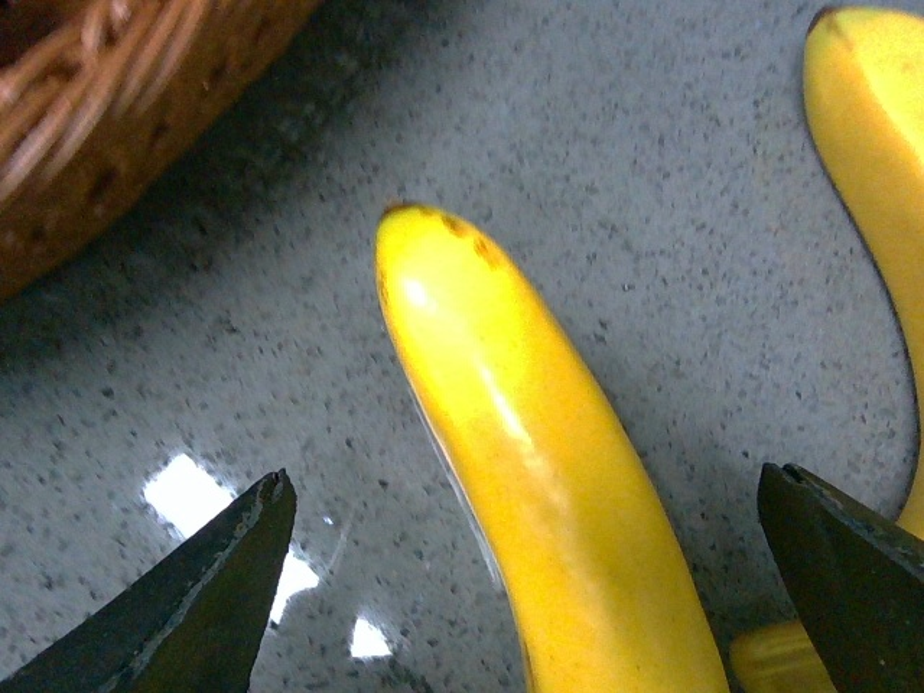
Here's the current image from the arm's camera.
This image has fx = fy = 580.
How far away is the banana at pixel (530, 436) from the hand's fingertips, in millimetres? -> 17mm
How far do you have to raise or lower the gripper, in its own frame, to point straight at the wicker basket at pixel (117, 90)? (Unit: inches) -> Up by 2.4in
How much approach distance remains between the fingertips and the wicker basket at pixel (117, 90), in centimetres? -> 3.2cm
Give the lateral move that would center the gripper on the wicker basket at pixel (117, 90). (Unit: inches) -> Left by 2.7in
